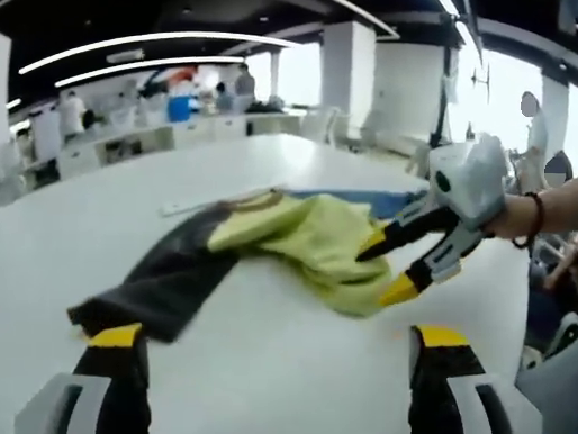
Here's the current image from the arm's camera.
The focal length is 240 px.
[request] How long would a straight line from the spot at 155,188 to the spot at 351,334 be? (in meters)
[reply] 0.531 meters
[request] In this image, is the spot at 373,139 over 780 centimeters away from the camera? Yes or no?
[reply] no
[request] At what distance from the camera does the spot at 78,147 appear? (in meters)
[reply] 1.365 meters
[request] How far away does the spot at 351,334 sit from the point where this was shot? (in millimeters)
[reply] 213 millimeters
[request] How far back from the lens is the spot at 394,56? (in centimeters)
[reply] 383.8 centimeters
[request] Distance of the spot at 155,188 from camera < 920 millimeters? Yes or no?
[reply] yes
